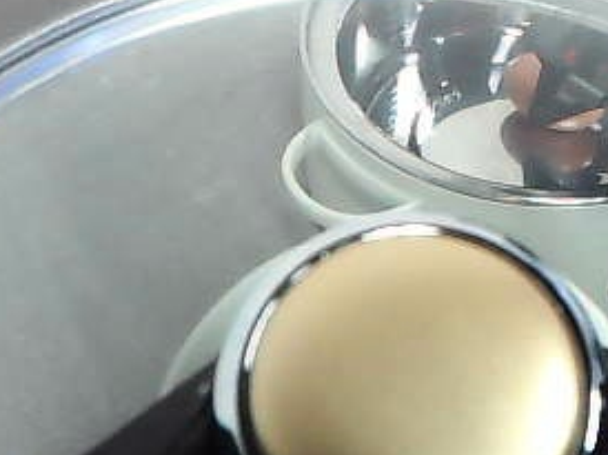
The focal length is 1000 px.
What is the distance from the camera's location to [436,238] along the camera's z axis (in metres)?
0.11

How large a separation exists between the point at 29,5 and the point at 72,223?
300 mm

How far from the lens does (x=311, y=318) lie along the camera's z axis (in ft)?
0.35

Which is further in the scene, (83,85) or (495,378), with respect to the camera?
(83,85)

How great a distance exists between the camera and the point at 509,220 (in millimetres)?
344

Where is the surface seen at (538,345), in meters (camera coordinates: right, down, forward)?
(0.024, 0.012, 0.104)

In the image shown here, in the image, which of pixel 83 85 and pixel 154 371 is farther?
pixel 154 371

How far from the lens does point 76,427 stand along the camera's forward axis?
0.52m

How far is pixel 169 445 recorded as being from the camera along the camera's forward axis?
0.346 feet

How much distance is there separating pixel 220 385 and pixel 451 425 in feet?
0.09

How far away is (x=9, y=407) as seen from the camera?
52.5 cm

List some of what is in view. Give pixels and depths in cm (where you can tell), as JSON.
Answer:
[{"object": "pot", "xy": [531, 123]}, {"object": "lid", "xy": [23, 249], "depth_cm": 50.4}]

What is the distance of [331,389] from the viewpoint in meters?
0.10

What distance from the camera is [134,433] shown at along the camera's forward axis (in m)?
0.11

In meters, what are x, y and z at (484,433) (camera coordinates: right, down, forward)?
(0.018, 0.020, 0.099)

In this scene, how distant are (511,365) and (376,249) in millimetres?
20

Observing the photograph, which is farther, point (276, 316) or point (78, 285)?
point (78, 285)

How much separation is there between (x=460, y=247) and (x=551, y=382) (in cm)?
1.8
